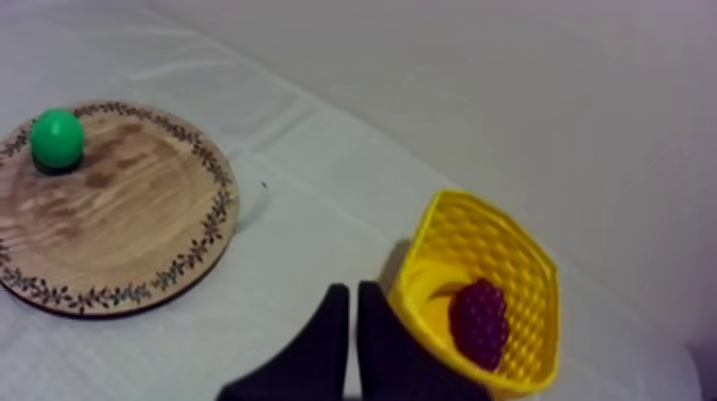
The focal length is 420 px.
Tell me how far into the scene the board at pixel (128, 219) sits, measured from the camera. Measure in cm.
36.3 cm
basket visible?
yes
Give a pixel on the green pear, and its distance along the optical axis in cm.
can't see any green pear
